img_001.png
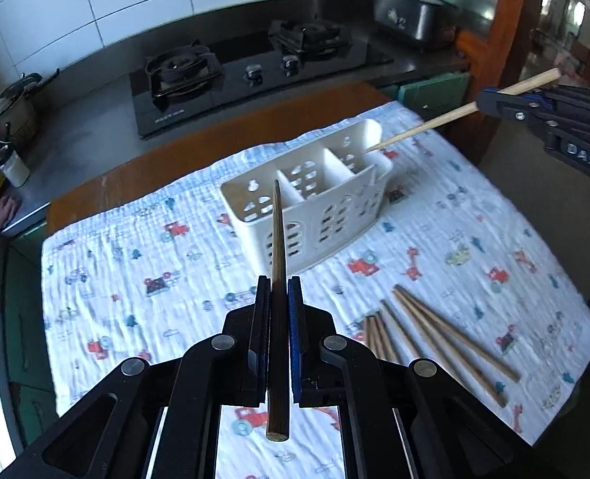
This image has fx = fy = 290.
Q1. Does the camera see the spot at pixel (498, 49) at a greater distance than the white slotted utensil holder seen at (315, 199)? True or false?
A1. True

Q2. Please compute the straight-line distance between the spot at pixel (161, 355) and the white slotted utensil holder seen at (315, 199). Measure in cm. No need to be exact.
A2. 26 centimeters

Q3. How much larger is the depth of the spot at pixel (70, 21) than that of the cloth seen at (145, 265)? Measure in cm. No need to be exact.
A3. 12 centimeters

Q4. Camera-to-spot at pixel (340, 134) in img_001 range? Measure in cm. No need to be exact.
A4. 31 centimeters

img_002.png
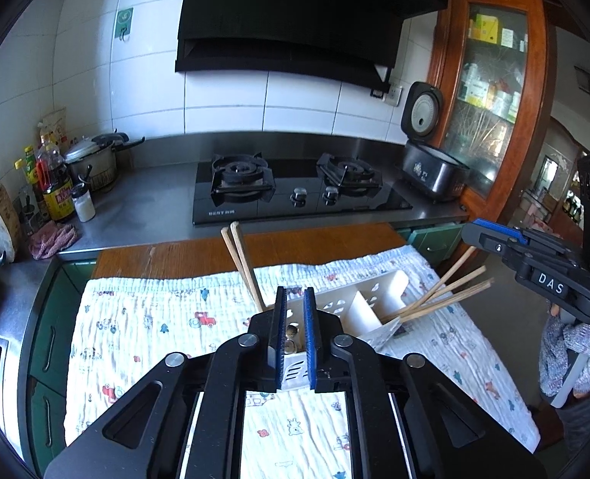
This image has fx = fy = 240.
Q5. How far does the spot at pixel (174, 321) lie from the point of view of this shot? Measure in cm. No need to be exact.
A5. 34 centimeters

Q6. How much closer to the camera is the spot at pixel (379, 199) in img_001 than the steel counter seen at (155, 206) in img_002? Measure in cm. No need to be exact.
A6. 24 centimeters

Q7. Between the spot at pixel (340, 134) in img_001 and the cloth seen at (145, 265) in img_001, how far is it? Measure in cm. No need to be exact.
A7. 32 centimeters

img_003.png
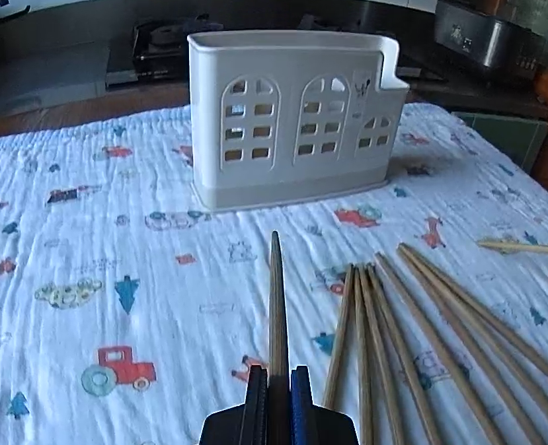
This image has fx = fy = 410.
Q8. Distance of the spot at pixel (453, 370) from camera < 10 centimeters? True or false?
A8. False

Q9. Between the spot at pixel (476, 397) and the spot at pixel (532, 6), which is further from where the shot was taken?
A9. The spot at pixel (532, 6)

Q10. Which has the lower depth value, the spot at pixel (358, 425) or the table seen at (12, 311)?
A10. The spot at pixel (358, 425)

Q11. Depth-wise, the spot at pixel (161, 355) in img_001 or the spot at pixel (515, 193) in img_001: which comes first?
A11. The spot at pixel (161, 355) in img_001

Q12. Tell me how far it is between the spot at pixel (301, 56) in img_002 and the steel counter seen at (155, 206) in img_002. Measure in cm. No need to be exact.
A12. 76 centimeters

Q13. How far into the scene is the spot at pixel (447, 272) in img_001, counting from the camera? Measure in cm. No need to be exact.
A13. 37 centimeters

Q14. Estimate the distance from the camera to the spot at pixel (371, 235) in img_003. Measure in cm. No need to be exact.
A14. 34 centimeters

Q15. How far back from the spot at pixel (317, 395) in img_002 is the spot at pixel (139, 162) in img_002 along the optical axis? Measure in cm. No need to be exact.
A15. 51 centimeters

